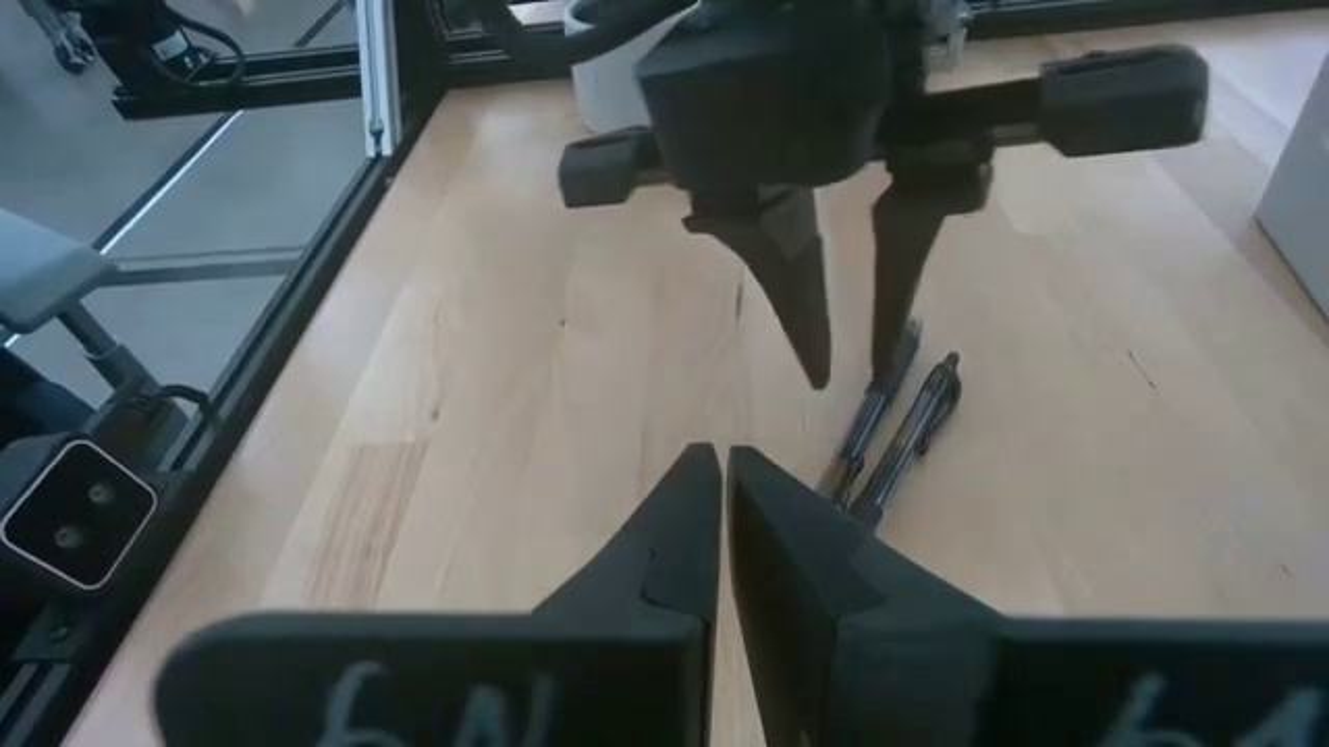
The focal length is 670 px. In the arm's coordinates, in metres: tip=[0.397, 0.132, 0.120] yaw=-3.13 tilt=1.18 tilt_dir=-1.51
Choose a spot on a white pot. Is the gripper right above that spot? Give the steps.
White pot: pixel (611, 104)
Going straight down, the gripper lands: below the image
Error right in the image ≈ -0.056 m
Error up in the image ≈ 0.392 m
Image right, in the arm's axes = (cos(yaw), sin(yaw)) = (cos(-3.13), sin(-3.13)) = (-1.000, -0.012)
Image up, in the arm's axes = (-sin(yaw), cos(yaw)) = (0.012, -1.000)
Move = error right × image right + error up × image up = -0.056 × (-1.000, -0.012) + 0.392 × (0.012, -1.000) = (0.061, -0.391) m
Target = tip + move = (0.397, 0.132) + (0.061, -0.391) = (0.458, -0.259) m
Length of the move = √(0.061² + (-0.391)²) = 0.396 m
Lined up (within 0.02 m)? 0.396 ≥ 0.02, so no
